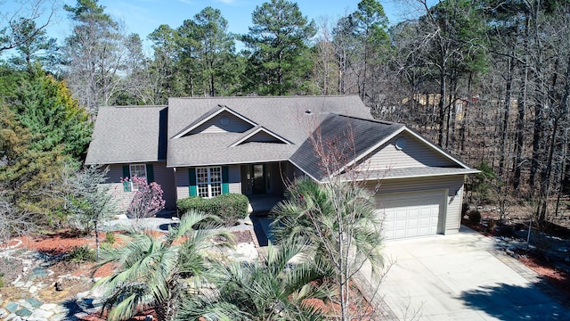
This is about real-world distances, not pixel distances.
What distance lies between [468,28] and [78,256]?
24563mm

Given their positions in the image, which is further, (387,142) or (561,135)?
(561,135)

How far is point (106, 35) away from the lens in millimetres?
34156

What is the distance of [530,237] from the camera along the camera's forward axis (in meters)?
14.9

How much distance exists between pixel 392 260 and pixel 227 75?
30.2 metres

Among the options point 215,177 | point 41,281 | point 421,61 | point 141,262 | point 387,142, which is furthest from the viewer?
point 421,61

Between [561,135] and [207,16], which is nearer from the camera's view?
[561,135]

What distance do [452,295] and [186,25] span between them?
36.8m

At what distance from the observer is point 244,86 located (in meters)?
38.1

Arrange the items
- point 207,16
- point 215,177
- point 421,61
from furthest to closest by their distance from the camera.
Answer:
1. point 207,16
2. point 421,61
3. point 215,177

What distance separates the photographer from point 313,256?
8.02 m

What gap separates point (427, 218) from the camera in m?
15.0

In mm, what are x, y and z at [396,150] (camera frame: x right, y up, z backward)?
(4288, 393, -14219)

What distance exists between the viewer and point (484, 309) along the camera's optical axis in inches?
391

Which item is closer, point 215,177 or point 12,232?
point 12,232

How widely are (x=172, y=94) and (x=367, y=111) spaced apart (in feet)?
85.8

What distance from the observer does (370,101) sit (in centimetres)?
3562

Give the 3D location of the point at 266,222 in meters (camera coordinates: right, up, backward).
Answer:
(-0.84, -2.84, -16.98)

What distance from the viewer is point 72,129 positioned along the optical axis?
59.6ft

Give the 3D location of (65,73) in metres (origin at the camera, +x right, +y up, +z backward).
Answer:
(-22.12, 8.75, -37.34)

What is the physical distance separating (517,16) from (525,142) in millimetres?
12162

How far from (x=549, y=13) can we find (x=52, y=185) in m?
25.7

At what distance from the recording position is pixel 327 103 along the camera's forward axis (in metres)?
22.3
